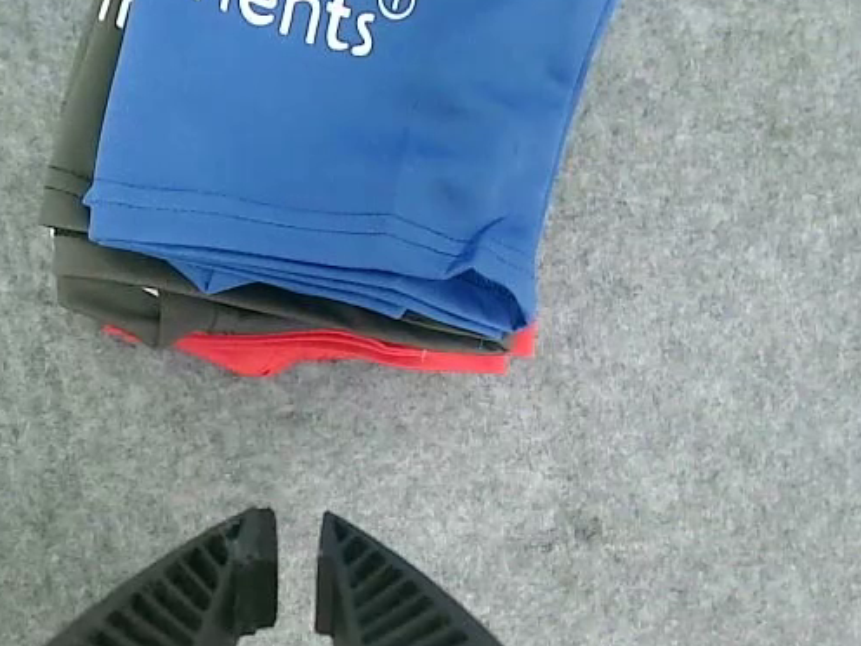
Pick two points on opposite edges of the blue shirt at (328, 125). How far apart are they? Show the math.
Physical size ~ 14.1 cm
Edges: (111, 91), (557, 162)
Size in the image = sqrt((557 - 111)**2 + (162 - 91)**2) = 452 px
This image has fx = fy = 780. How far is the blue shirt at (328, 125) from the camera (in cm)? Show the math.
Depth = focal length * physical size / size in the image = 780 * 14.1 / 452 = 24.3 cm
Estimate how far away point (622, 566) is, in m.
0.337
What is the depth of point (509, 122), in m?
0.250
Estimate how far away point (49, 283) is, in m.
0.268
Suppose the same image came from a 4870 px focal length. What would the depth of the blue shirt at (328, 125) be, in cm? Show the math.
Depth = focal length * physical size / size in the image = 4870 * 14.1 / 452 = 151.9 cm
